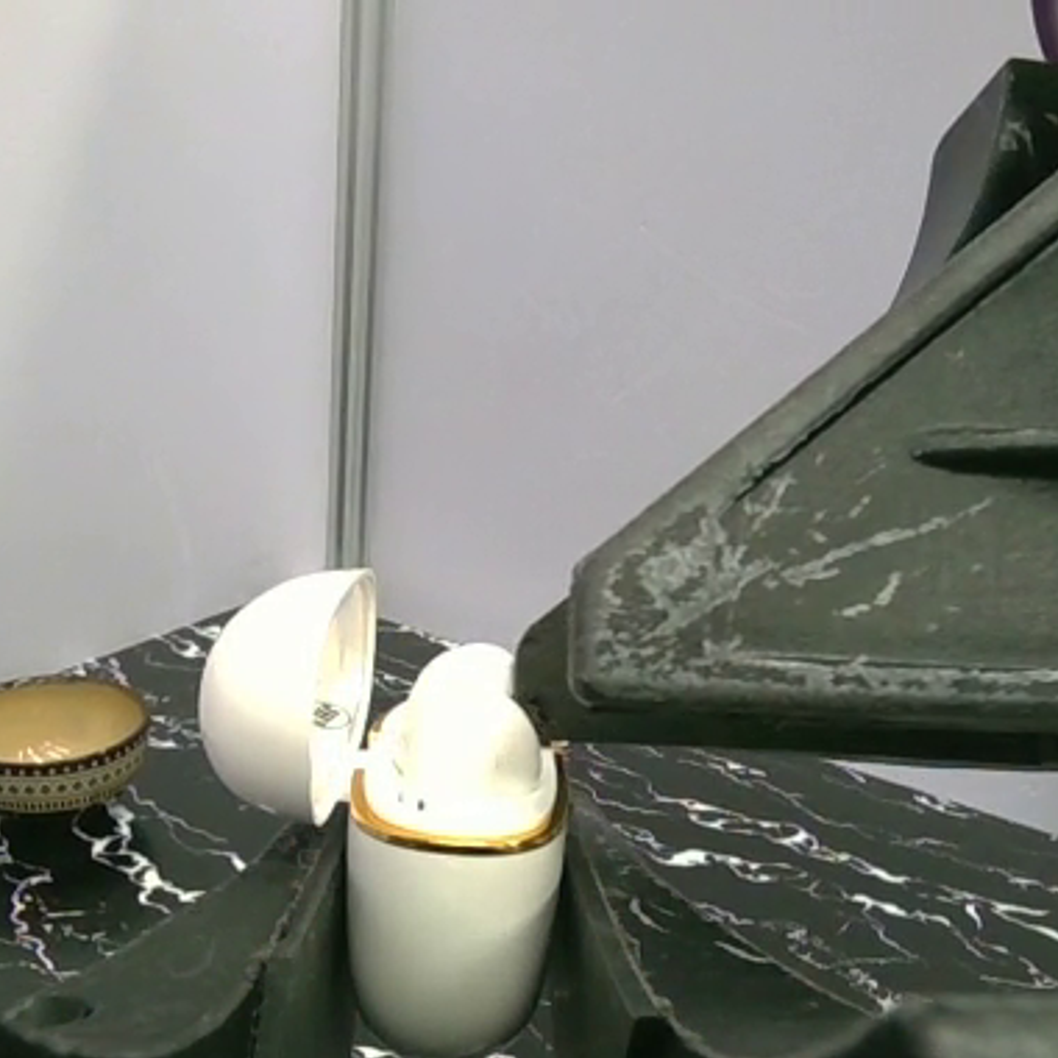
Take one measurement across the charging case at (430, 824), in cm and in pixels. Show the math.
True size: about 5.4 cm
Endpoints: (285, 584), (537, 1001)
Size in pixels = sqrt((537 - 285)^2 + (1001 - 584)^2) = 487 px
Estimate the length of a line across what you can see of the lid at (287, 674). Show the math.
True size: about 2.8 cm
Endpoints: (271, 809), (300, 577)
Size in pixels = sqrt((300 - 271)^2 + (809 - 577)^2) = 234 px
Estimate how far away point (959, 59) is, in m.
0.657
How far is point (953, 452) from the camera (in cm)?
9.7
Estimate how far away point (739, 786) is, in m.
0.720
